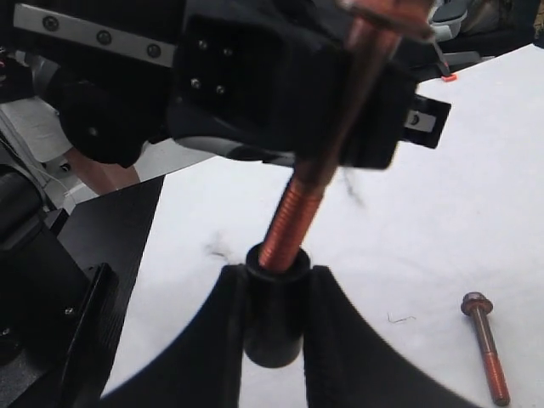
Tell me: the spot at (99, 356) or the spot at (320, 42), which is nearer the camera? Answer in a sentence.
In the comparison between the spot at (99, 356) and the spot at (320, 42), the closer to the camera is the spot at (320, 42).
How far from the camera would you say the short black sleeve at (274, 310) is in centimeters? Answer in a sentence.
The distance from the camera to the short black sleeve at (274, 310) comes out to 10.7 cm.
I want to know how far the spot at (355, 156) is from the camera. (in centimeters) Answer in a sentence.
The depth of the spot at (355, 156) is 10.4 cm.
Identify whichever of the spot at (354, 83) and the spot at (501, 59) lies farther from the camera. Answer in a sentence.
Of the two, the spot at (354, 83) and the spot at (501, 59), the farther is the spot at (501, 59).
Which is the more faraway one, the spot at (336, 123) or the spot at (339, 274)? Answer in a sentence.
Between the spot at (339, 274) and the spot at (336, 123), the one that lies farther from the camera is the spot at (339, 274).
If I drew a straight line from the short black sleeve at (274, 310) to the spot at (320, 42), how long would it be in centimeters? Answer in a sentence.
The short black sleeve at (274, 310) and the spot at (320, 42) are 6.7 cm apart.
